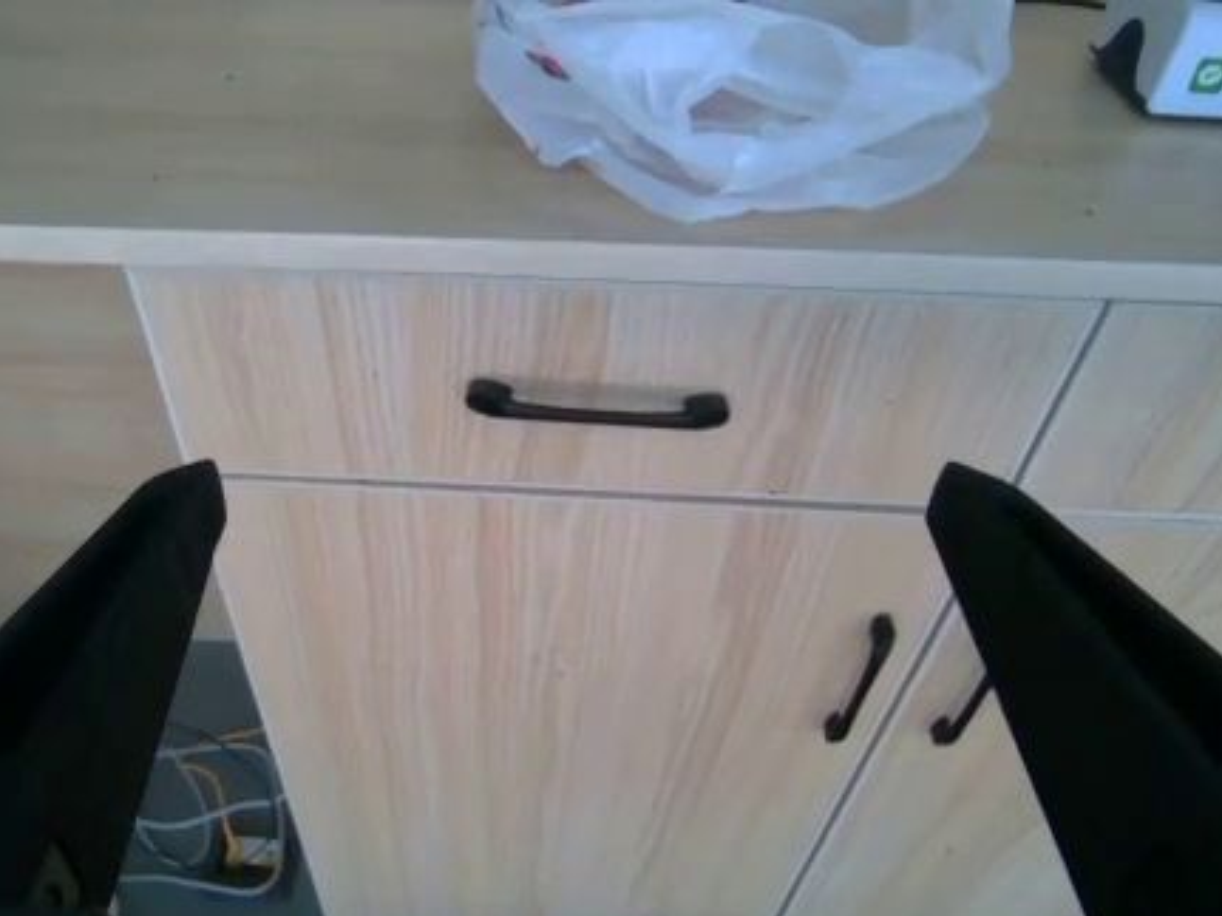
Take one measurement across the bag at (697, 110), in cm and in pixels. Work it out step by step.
Real size ≈ 22.0 cm
Edge pixels: (500, 110), (985, 110)
Size in pixels = 985 - 500 = 485 px
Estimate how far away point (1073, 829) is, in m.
0.099
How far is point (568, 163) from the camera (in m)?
0.461
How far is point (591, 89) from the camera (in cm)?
38.9
